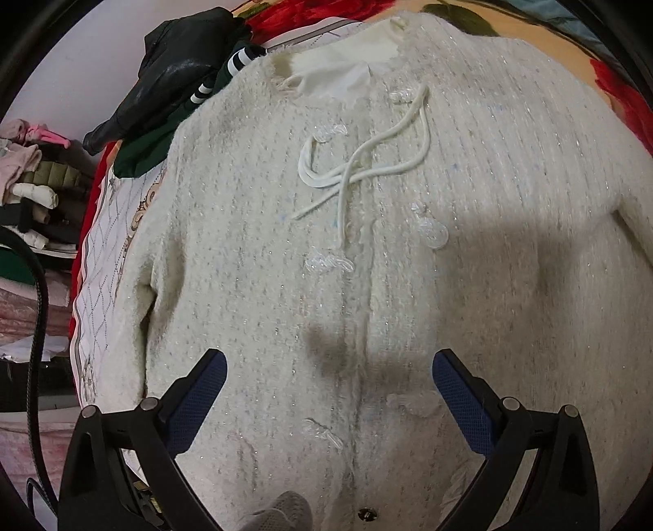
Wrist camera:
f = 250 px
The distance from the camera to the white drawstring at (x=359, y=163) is sixteen centimetres.
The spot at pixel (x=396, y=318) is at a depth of fourteen centimetres.
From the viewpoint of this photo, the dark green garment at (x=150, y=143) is twenty-eight centimetres away.
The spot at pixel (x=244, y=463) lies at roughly sixteen centimetres from the camera.
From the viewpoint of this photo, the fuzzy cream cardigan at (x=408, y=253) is fourteen centimetres away.
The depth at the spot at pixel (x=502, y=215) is twelve centimetres.
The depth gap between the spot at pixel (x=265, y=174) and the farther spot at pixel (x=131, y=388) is four centimetres.
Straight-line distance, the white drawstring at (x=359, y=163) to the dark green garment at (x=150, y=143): thirty-four centimetres.
